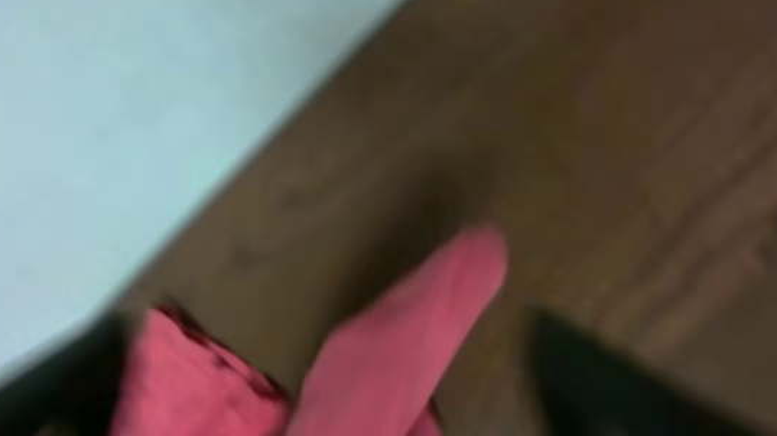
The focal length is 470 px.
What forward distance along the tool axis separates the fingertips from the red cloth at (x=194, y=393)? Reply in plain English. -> Around 237 mm forward.
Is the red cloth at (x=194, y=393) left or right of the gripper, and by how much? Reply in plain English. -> It comes to 122 mm to the left.
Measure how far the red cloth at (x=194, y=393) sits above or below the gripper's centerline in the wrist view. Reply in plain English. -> Roughly 294 mm down.
